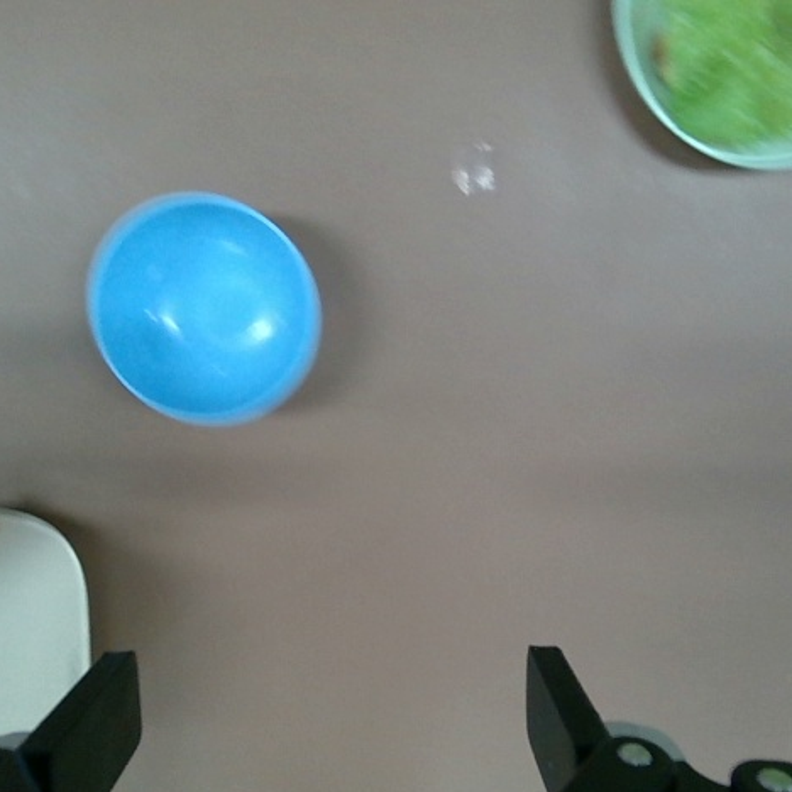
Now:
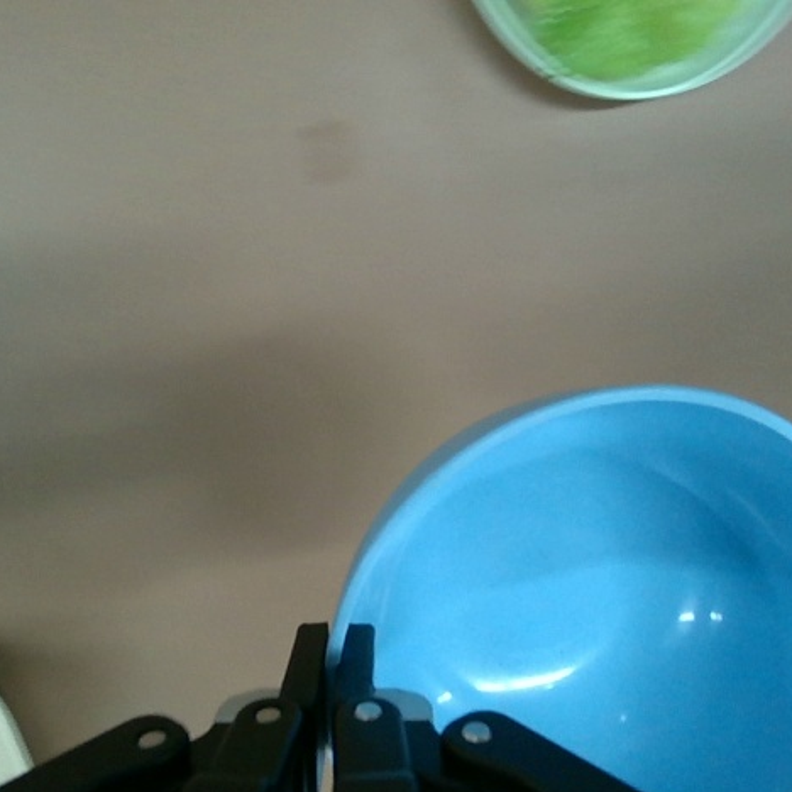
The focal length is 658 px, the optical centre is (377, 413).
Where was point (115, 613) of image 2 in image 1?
[200, 527]
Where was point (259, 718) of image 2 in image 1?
on the gripper
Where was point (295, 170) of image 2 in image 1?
[449, 173]
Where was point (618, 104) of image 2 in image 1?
[731, 169]
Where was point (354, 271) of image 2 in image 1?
[478, 266]
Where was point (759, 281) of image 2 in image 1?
out of view
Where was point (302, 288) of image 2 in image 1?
[431, 271]
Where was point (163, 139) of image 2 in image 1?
[351, 128]
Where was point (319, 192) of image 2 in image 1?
[464, 194]
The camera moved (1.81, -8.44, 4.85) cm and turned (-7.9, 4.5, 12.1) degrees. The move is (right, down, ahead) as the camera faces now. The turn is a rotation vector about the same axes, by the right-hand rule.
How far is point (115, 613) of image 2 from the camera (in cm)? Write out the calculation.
Match in image 1: (200, 527)
Lens distortion: small
Corrected for the turn = (200, 527) rotated by (7.9, -4.5, -12.1) degrees = (166, 477)
Disparity in y = 477 - 613 = -136 px
Pixels from centre = 477 - 413 = 64 px
Depth = (focal length × move down - pixels from centre × move ahead) / disparity = (658 × (-8.44) - 64 × 4.85) / (-136) = (-5553.52 - 310.4) / (-136) = -5863.92 / (-136) = 43.1 cm
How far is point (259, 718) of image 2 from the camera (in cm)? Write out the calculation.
Match in image 1: it moves with the camera, so can't triangulate
Depth by eye ≈ 11.6 cm
